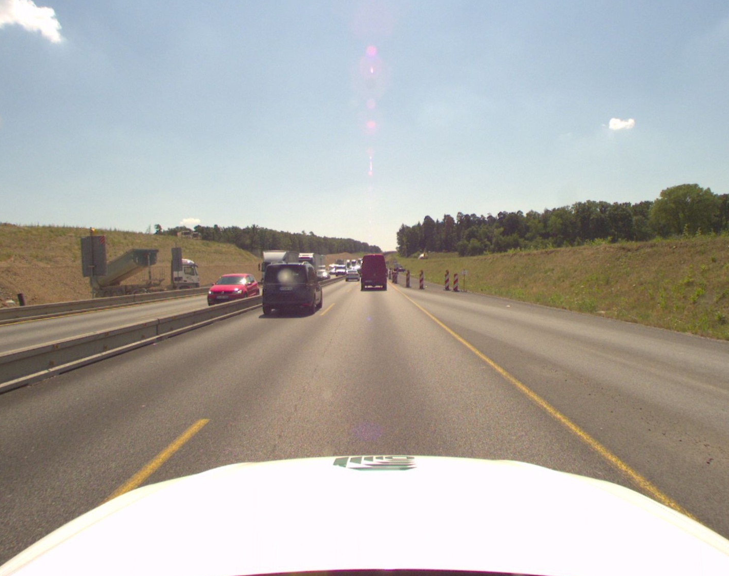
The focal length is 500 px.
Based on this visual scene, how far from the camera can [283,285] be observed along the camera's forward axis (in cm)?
1615

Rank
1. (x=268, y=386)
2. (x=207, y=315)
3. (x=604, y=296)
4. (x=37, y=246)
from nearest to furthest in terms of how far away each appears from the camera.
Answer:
(x=268, y=386), (x=207, y=315), (x=604, y=296), (x=37, y=246)

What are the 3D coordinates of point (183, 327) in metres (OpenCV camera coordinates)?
(-4.62, 0.97, 12.81)

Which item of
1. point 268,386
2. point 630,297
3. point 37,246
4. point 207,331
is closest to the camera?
point 268,386

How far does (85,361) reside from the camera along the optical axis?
8.36 m

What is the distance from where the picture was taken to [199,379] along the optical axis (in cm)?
697

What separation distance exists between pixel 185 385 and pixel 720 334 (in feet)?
36.9

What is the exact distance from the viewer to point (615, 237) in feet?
102

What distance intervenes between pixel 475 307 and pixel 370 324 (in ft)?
23.1

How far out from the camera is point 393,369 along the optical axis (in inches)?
299

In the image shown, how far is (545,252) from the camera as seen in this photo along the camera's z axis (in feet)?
127

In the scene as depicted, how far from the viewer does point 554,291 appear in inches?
936

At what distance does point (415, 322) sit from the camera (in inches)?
573

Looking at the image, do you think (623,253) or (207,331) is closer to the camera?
(207,331)

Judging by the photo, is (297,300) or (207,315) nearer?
(207,315)

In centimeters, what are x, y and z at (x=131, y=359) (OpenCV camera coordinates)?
(-413, 124, 888)

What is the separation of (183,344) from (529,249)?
41.9 m

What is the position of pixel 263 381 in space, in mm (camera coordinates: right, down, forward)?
(-1427, 1286, 7089)

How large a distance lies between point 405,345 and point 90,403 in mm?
5687

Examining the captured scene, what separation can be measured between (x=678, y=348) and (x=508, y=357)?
3.44 meters

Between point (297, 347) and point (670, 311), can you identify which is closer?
point (297, 347)

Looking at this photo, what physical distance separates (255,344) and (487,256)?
5139 centimetres

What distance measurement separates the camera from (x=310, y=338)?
11.2m
